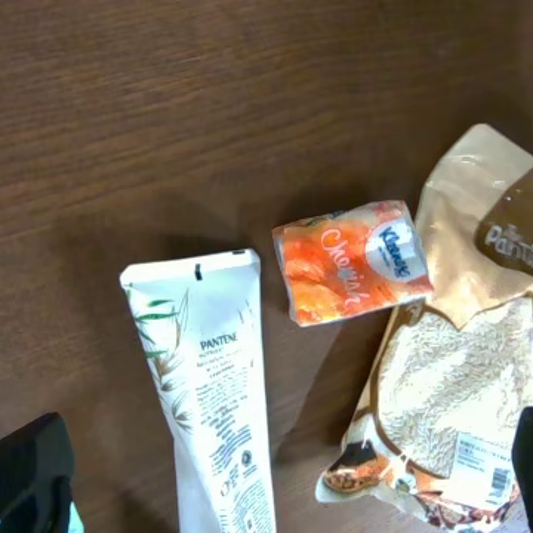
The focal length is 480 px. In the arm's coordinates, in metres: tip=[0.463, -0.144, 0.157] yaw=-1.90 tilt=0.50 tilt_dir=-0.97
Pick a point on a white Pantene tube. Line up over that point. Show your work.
White Pantene tube: pixel (191, 295)
Going straight down, the gripper lands at: (204, 323)
Error right in the image ≈ -0.004 m
Error up in the image ≈ 0.012 m
Image right, in the arm's axes = (cos(yaw), sin(yaw)) = (cos(-1.90), sin(-1.90)) = (-0.323, -0.946)
Image up, in the arm's axes = (-sin(yaw), cos(yaw)) = (0.946, -0.323)
Move = error right × image right + error up × image up = -0.004 × (-0.323, -0.946) + 0.012 × (0.946, -0.323) = (0.013, 0.000) m
New position = tip + move = (0.463, -0.144) + (0.013, 0.000) = (0.476, -0.144) m
Length of the move = √(0.013² + 0.000²) = 0.013 m
Lined up before moving (within 0.02 m)? 0.013 < 0.02, so yes
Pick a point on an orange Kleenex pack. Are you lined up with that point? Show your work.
Orange Kleenex pack: pixel (351, 259)
Going straight down, the gripper lands at: (204, 323)
Error right in the image ≈ 0.076 m
Error up in the image ≈ 0.028 m
Image right, in the arm's axes = (cos(yaw), sin(yaw)) = (cos(-1.90), sin(-1.90)) = (-0.323, -0.946)
Image up, in the arm's axes = (-sin(yaw), cos(yaw)) = (0.946, -0.323)
Move = error right × image right + error up × image up = 0.076 × (-0.323, -0.946) + 0.028 × (0.946, -0.323) = (0.002, -0.081) m
New position = tip + move = (0.463, -0.144) + (0.002, -0.081) = (0.465, -0.225) m
Length of the move = √(0.002² + (-0.081)²) = 0.081 m
Lined up (within 0.02 m)? 0.081 ≥ 0.02, so no
